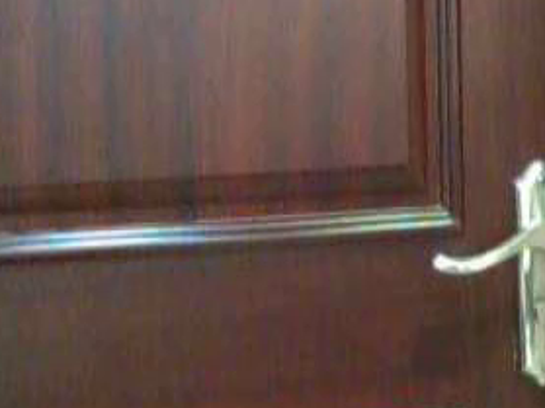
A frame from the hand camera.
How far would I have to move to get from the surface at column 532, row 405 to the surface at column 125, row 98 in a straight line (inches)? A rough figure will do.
roughly 15 in

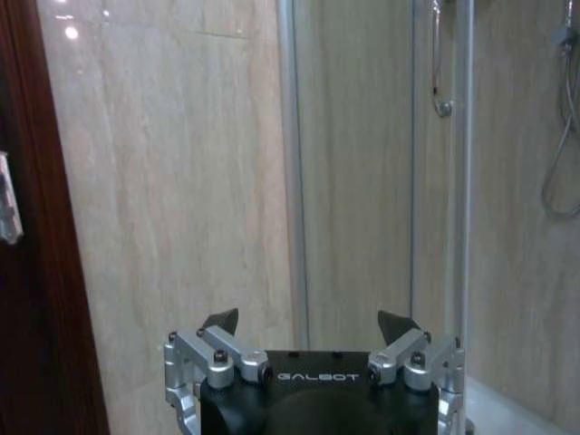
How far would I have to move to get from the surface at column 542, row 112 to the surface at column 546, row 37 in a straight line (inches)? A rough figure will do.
roughly 7 in

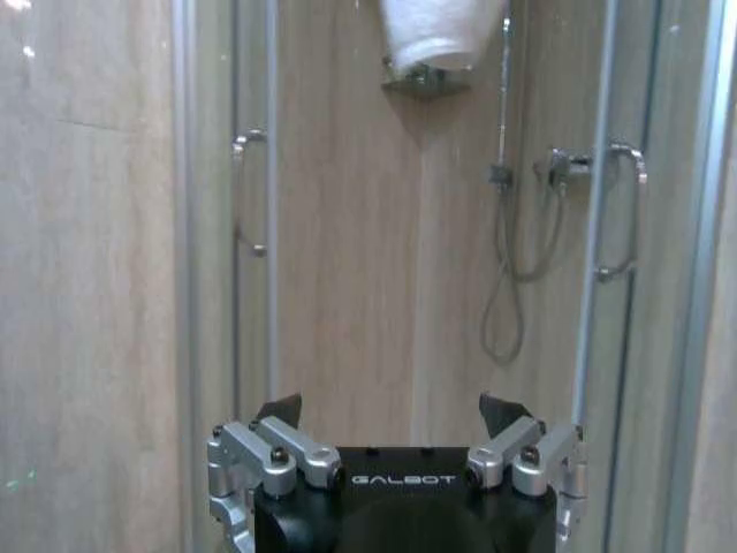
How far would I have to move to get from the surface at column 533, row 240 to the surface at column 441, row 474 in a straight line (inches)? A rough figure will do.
roughly 41 in

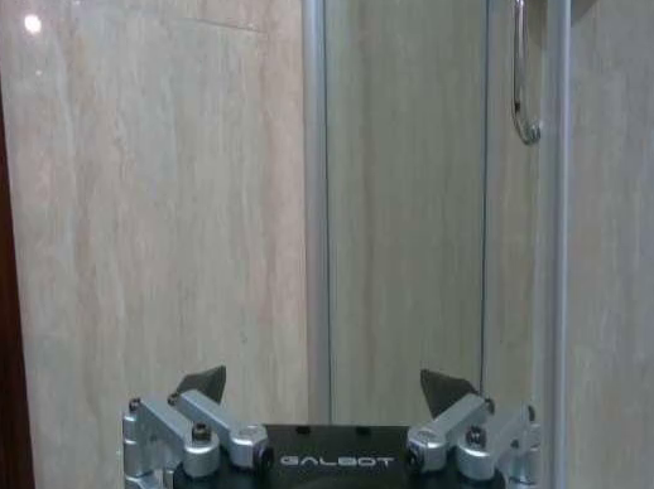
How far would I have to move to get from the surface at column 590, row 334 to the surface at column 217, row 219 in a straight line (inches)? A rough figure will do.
roughly 41 in

